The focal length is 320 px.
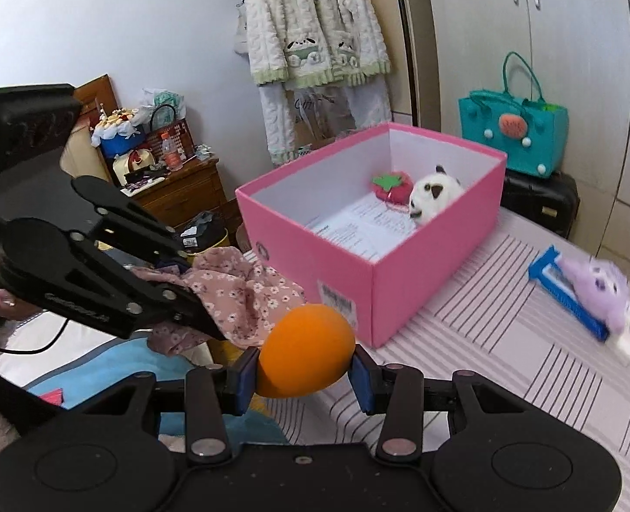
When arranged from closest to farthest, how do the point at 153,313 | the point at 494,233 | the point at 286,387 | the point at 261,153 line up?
the point at 286,387 < the point at 153,313 < the point at 494,233 < the point at 261,153

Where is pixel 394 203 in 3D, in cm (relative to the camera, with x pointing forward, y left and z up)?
(48.5, -12.1, 8.2)

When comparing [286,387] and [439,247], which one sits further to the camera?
[439,247]

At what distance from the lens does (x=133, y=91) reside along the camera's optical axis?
1241 mm

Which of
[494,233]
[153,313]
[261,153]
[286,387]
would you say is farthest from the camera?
[261,153]

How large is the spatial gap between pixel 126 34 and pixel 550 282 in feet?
5.77

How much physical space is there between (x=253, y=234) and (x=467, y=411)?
13.10 inches

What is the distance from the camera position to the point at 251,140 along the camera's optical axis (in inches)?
68.09

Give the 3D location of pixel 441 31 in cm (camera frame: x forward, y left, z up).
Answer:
(86.7, -44.4, 79.2)

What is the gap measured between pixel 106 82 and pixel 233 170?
0.88 m

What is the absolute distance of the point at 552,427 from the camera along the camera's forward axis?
1.95 inches

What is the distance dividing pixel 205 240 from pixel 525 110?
1.20m

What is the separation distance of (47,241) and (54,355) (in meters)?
0.81

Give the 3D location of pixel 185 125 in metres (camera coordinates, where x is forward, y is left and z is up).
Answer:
(1.403, 0.621, 0.650)

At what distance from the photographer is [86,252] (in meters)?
0.14

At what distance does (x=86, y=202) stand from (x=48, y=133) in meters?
0.05

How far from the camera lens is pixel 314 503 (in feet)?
0.13

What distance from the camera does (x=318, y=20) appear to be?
981 mm

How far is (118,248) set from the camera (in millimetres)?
188

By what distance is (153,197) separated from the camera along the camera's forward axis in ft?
3.97

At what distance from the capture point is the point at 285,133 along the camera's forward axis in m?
1.21

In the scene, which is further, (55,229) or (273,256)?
(273,256)

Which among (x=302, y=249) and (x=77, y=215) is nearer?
(x=77, y=215)
